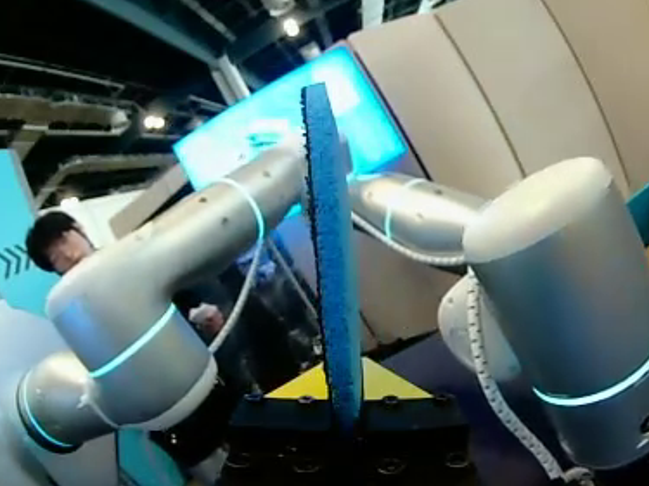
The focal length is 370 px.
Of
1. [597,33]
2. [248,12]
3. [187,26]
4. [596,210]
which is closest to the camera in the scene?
[596,210]

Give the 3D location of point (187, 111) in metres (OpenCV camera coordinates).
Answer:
(-2.448, -2.284, 5.829)

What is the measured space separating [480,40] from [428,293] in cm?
159.6

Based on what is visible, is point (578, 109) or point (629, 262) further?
point (578, 109)

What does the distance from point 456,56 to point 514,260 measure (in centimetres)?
219.3

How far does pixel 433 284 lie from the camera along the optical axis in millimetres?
2015

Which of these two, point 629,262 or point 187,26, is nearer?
point 629,262

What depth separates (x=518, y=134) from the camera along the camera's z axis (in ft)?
6.469

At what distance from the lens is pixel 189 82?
5.499 metres

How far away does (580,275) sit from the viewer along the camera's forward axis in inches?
5.16

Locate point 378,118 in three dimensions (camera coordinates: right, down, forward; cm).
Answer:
(26.0, -61.3, 170.9)

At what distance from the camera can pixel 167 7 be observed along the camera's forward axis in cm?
378.7

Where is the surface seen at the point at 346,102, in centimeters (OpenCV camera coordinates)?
(10.4, -68.5, 169.1)

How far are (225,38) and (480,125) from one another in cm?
491.1

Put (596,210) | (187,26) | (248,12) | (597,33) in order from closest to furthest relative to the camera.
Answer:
(596,210), (597,33), (187,26), (248,12)

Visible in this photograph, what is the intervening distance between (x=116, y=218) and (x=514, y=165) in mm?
2909

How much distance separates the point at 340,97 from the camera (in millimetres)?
1686

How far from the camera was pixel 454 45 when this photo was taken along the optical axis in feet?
6.163

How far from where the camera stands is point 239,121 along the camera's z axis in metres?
1.723

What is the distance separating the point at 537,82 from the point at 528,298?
2370mm

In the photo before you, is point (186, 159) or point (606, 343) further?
point (186, 159)

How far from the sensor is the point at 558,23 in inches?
67.88

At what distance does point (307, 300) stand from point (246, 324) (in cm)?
46.6
